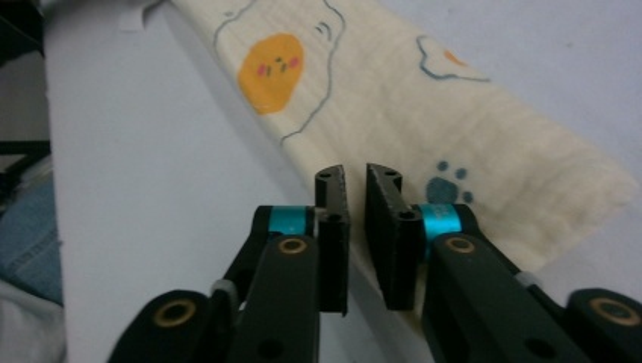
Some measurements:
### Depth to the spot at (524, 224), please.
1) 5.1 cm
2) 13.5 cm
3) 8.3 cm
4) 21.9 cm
3

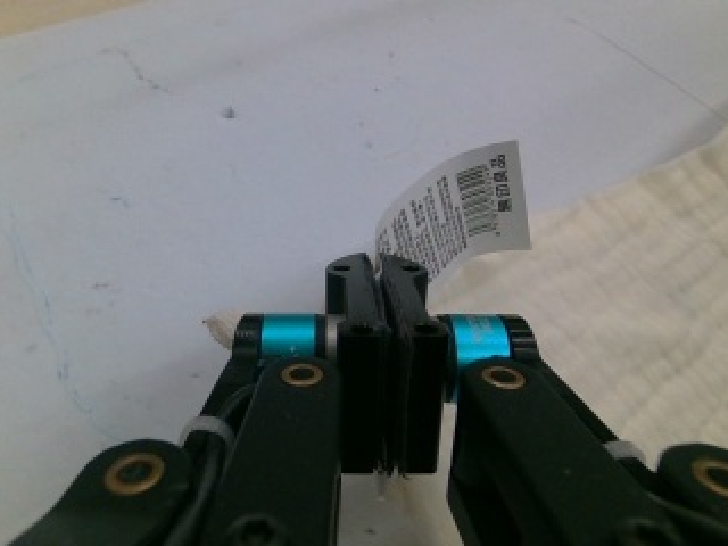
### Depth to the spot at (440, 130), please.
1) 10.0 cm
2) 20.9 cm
2

